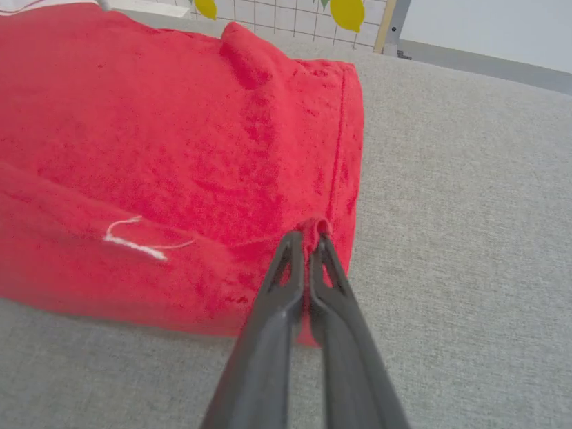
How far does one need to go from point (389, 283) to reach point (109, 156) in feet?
0.603

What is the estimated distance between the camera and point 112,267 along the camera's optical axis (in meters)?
0.166

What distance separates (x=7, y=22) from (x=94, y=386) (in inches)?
13.17

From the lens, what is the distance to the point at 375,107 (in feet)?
0.897

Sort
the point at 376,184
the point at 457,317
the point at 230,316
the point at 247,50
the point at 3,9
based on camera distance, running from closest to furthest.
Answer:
the point at 230,316, the point at 457,317, the point at 376,184, the point at 247,50, the point at 3,9

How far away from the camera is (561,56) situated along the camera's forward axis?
2.813 ft

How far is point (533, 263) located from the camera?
0.197 metres

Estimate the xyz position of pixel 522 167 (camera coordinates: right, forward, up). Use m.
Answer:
(0.176, 0.247, 0.035)

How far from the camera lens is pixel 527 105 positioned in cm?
30.9

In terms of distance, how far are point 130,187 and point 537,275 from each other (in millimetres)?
241

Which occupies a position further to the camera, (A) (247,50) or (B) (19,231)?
(A) (247,50)

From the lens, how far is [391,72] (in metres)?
0.315

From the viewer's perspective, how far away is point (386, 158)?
0.236m

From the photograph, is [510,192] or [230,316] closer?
[230,316]

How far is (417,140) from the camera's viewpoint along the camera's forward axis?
252mm

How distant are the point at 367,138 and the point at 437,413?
174 millimetres

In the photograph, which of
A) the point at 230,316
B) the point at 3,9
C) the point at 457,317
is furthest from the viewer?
the point at 3,9

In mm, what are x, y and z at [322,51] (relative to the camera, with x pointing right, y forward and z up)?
(36, 328, 159)

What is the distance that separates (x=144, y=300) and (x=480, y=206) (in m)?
0.206

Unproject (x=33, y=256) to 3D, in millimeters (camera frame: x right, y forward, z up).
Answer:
(-125, 168, -21)

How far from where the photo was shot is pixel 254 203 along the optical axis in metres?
0.198

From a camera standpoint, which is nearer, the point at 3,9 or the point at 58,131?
the point at 58,131

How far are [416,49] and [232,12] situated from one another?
51.3cm
